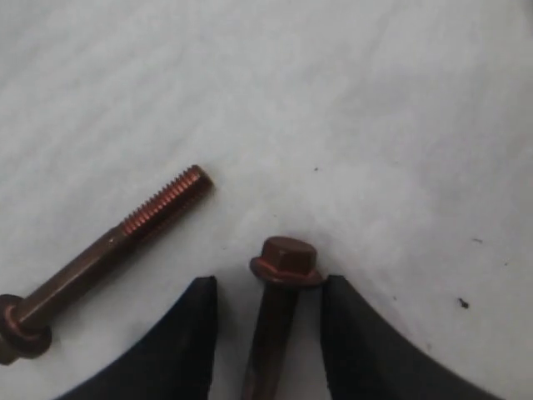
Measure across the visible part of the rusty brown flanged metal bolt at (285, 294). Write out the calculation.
True span ≈ 3.9 cm
Opposite edges: (280, 376), (289, 238)
Span in the image = √((289 − 280)² + (376 − 238)²) = 138 px
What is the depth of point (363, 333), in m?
0.081
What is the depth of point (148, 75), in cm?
11.8
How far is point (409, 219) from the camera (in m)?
0.122
